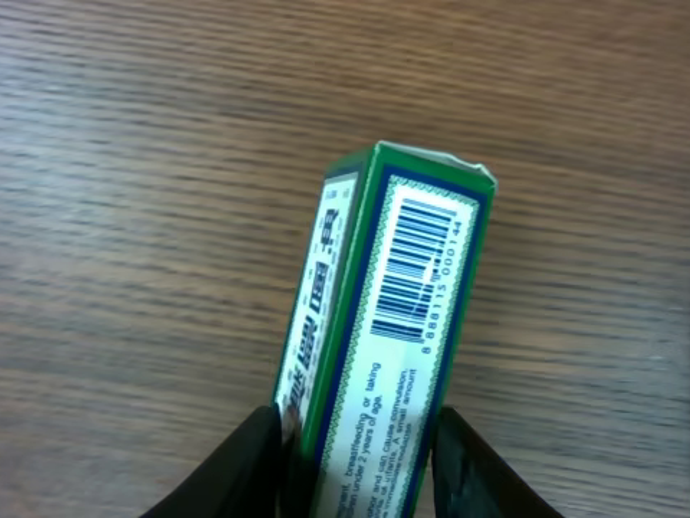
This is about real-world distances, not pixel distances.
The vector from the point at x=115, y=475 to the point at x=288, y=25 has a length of 0.12 metres.
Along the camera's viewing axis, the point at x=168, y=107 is 0.11 metres out.
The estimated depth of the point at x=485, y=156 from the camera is 0.11 metres.
